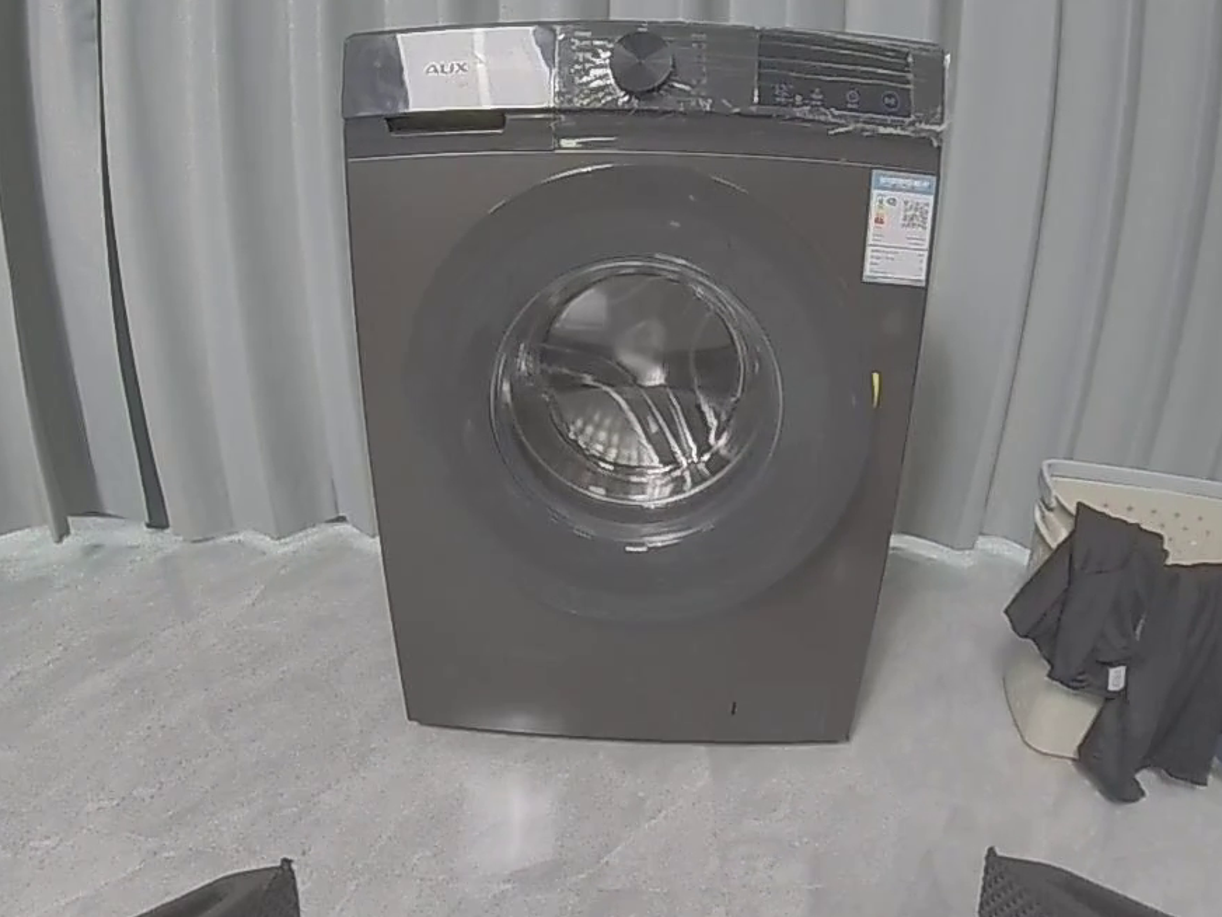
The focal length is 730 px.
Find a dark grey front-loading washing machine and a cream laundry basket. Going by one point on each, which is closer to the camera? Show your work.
Dark grey front-loading washing machine: at (639, 251), depth ≈ 67.2 cm
Cream laundry basket: at (1208, 520), depth ≈ 92.3 cm
Depths: 67.2 < 92.3
Closer: dark grey front-loading washing machine
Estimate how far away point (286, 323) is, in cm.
130.6
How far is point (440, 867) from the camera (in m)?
0.745
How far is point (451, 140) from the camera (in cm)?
64.9
